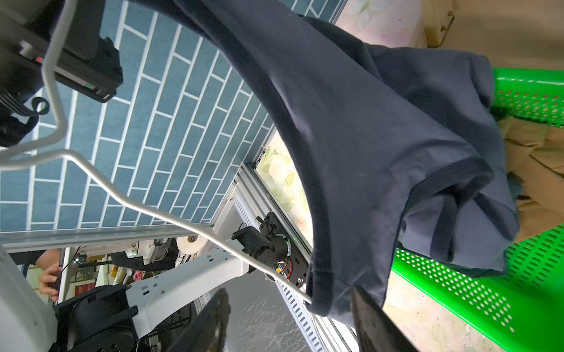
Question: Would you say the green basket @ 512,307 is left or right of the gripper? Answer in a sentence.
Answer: Relative to my fingers, the green basket @ 512,307 is on my right.

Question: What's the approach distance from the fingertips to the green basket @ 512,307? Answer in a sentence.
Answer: To be level with the green basket @ 512,307, the gripper must still advance 3.8 in.

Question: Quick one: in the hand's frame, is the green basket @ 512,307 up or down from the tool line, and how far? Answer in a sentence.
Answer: In the gripper's frame, the green basket @ 512,307's up/down displacement from the approach line is 6.1 in down.

